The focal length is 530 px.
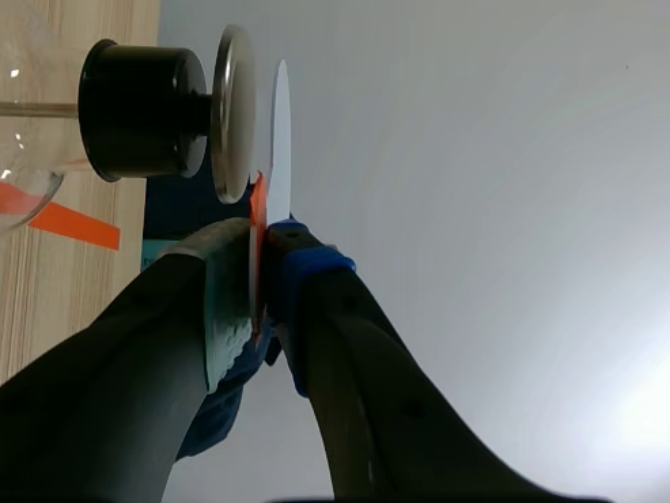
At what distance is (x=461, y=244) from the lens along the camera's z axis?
3.663 ft

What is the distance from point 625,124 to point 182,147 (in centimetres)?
101.1

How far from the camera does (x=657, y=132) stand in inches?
38.23

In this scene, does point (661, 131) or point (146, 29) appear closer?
point (146, 29)

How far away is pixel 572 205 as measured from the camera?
1067 mm

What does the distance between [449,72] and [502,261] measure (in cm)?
45.0

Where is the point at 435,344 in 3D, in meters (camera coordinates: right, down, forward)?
(0.246, 0.228, 1.331)

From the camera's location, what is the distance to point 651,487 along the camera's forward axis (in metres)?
1.80

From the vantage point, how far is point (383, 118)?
3.050ft

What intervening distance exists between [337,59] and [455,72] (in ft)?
0.65

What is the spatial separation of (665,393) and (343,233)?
41.02 inches

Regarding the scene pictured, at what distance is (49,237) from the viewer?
0.34m

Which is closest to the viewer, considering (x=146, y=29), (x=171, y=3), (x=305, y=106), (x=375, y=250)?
(x=146, y=29)

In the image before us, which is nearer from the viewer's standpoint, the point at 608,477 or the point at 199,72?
the point at 199,72

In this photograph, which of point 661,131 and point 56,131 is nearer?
point 56,131

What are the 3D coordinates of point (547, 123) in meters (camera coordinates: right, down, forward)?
(0.377, -0.229, 0.950)

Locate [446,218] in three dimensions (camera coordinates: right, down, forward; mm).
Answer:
(222, -67, 1073)

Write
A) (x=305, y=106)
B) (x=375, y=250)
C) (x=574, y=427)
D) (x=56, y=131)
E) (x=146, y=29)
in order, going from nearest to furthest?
(x=56, y=131) → (x=146, y=29) → (x=305, y=106) → (x=375, y=250) → (x=574, y=427)

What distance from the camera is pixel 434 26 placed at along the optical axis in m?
0.83

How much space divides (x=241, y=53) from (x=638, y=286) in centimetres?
128.8

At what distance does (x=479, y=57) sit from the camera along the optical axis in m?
0.87

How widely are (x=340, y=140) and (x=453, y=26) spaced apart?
0.874ft

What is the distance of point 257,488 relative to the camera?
1.85 meters
